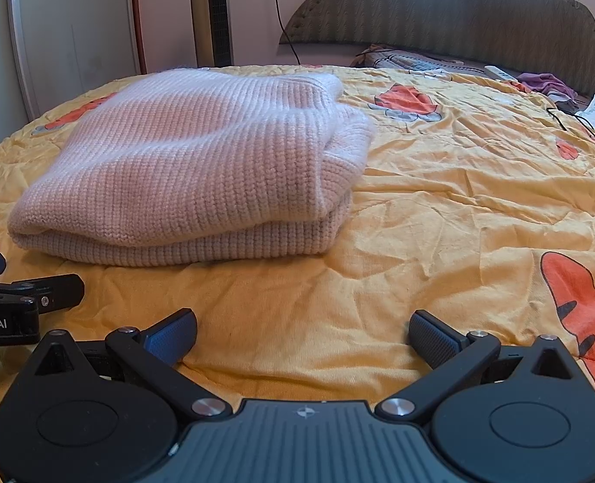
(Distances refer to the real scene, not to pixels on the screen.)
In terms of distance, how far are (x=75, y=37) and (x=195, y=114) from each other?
1.187 meters

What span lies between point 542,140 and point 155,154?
44.2 centimetres

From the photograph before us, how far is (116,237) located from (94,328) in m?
0.048

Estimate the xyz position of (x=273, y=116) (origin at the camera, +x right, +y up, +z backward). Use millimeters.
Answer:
(-12, 63, -153)

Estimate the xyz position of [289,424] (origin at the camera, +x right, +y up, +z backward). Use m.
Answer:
(-0.002, -0.035, -0.054)

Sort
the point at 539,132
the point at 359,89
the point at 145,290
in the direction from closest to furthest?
the point at 145,290 < the point at 539,132 < the point at 359,89

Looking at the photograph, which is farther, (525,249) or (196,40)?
(196,40)

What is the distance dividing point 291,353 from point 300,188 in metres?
0.069

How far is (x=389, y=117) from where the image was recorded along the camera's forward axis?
34.5 centimetres

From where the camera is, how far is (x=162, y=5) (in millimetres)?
1117

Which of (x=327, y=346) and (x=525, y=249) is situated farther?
(x=525, y=249)

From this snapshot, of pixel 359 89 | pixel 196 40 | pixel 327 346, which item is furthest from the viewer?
pixel 196 40

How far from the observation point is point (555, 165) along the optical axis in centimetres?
26.4

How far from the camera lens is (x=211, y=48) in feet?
2.837

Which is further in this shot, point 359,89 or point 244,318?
point 359,89

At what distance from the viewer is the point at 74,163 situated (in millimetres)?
153

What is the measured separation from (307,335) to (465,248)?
0.348ft

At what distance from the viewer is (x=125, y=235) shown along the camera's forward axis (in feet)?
0.484

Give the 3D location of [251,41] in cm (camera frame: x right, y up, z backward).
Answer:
(-20.9, 88.2, -121.8)

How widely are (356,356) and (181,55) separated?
62.49 inches

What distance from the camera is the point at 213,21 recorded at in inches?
31.91

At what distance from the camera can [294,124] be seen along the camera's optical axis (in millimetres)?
143

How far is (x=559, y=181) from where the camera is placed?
217 mm
